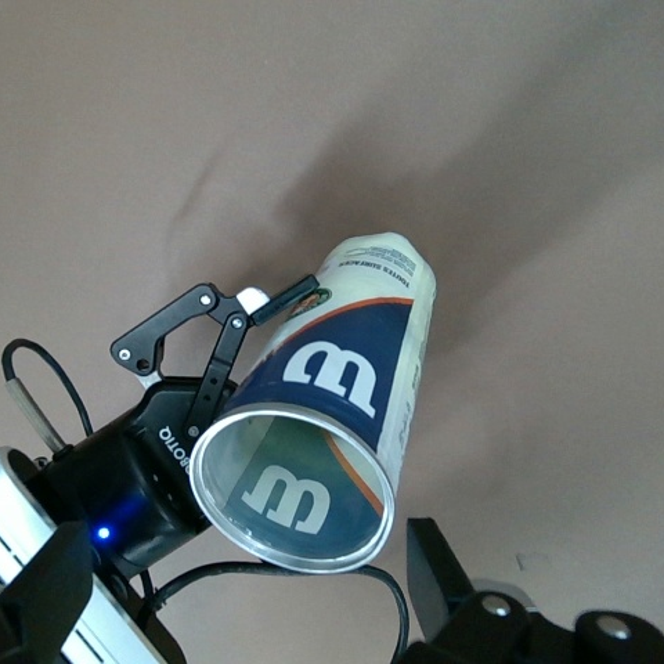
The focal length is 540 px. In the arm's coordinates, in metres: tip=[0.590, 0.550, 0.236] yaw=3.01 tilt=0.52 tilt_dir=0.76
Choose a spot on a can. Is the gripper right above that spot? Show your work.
Can: at (296, 469)
Going straight down, the gripper lands at: (384, 260)
Gap right in the picture ≈ -0.008 m
Gap up in the picture ≈ -0.038 m
Picture right, in the arm's axes = (cos(yaw), sin(yaw)) = (cos(3.01), sin(3.01)) = (-0.991, 0.131)
Picture up, in the arm's axes = (-sin(yaw), cos(yaw)) = (-0.131, -0.991)
Move = gap right × picture right + gap up × picture up = -0.008 × (-0.991, 0.131) + (-0.038) × (-0.131, -0.991) = (0.013, 0.037) m
New position = tip + move = (0.590, 0.550) + (0.013, 0.037) = (0.603, 0.587) m
Length of the move = √(0.013² + 0.037²) = 0.039 m
Lined up (within 0.02 m)? 0.039 ≥ 0.02, so no
